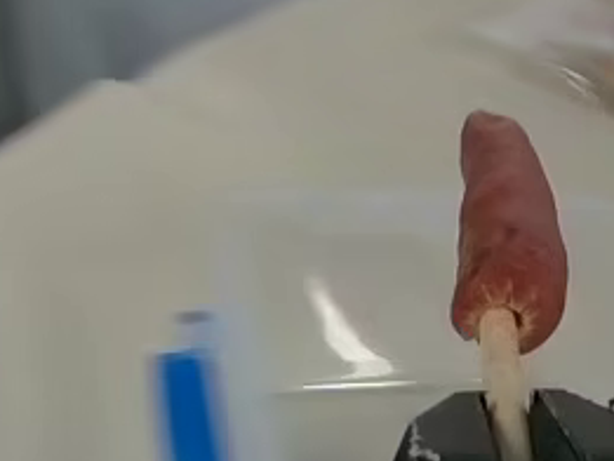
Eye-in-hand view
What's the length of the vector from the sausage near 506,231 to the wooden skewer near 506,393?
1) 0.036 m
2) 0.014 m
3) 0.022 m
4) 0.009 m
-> 1) 0.036 m
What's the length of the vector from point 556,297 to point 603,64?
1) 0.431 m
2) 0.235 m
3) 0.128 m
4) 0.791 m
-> 1) 0.431 m
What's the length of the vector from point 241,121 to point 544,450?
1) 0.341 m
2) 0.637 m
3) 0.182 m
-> 1) 0.341 m
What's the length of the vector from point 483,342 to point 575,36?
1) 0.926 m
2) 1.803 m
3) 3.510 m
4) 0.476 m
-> 4) 0.476 m
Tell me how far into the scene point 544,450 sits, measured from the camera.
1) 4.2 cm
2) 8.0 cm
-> 2) 8.0 cm
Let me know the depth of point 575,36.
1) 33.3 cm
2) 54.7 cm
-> 2) 54.7 cm
